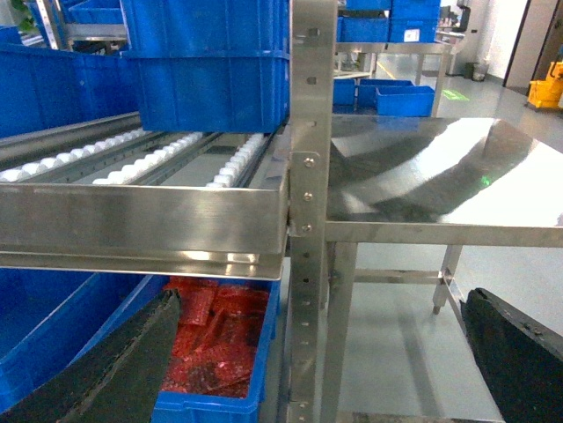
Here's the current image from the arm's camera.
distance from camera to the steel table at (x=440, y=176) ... 696 mm
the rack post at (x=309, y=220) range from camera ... 497 mm
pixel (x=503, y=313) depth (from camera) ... 86 mm
